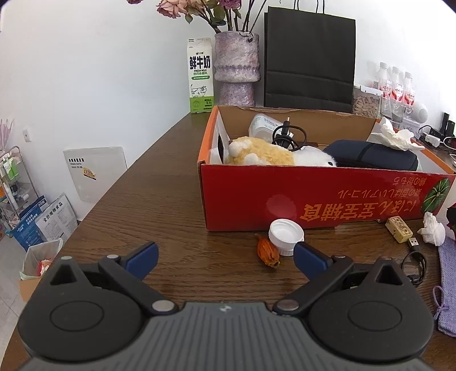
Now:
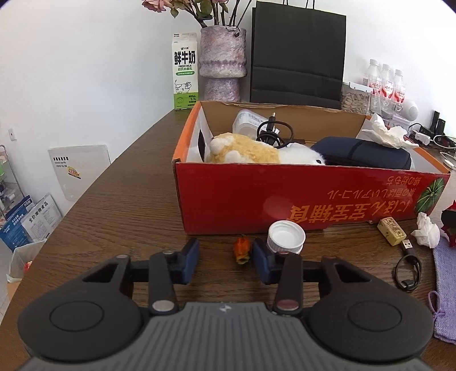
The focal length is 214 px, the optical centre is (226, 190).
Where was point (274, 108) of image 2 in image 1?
[287, 112]
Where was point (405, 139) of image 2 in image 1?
[412, 141]
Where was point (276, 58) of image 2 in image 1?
[288, 63]
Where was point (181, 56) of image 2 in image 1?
[197, 61]
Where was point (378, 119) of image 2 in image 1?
[386, 122]
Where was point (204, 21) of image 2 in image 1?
[218, 27]
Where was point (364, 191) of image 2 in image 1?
[372, 191]
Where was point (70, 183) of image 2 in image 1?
[85, 184]
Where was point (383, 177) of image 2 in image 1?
[390, 178]
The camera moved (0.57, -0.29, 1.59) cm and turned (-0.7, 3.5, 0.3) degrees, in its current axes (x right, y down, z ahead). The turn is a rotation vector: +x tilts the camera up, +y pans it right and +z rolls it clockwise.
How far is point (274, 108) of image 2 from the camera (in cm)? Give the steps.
In image 1: (287, 112)
Lens distortion: too large to triangulate
Depth ≈ 34.0 cm
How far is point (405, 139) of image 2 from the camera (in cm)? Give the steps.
In image 1: (412, 141)
Lens distortion: too large to triangulate
Depth ≈ 19.3 cm
